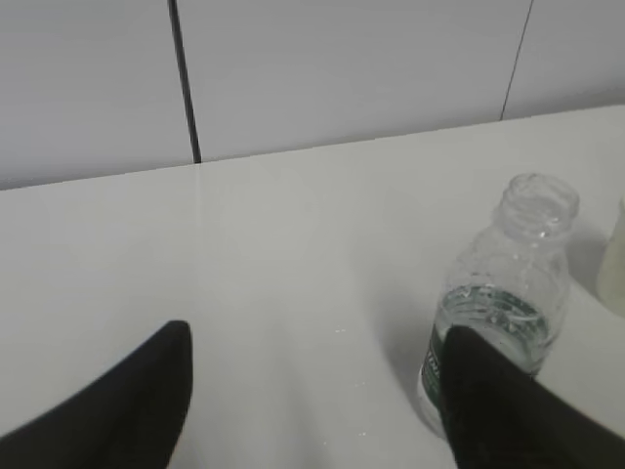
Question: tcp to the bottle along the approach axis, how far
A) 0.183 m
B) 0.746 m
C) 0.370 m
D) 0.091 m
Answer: D)

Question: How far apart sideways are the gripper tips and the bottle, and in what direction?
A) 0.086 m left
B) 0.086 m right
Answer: B)

